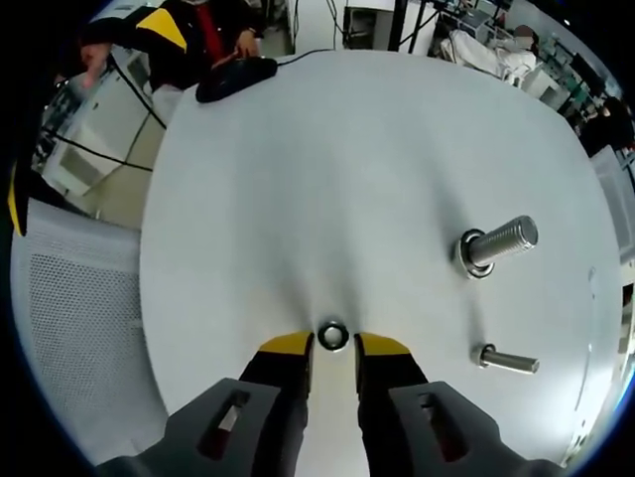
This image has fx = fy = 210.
At what distance from the camera does point x=485, y=363 appear?
A: 10.0 centimetres
B: 5.2 centimetres
A

what is distance of point x=322, y=238 to the camera
A: 14.0 centimetres
B: 29.0 centimetres
A

Estimate depth: point x=430, y=321.
A: 12.3 centimetres
B: 8.3 centimetres
C: 5.6 centimetres
A

dist point x=322, y=238 to point x=452, y=386?
A: 31.1 centimetres
B: 65.0 centimetres
C: 136.2 centimetres
D: 14.8 centimetres
D

Straight-line distance, point x=430, y=321 to point x=485, y=363?
A: 58.8 centimetres
B: 27.5 centimetres
C: 12.9 centimetres
D: 6.1 centimetres
D

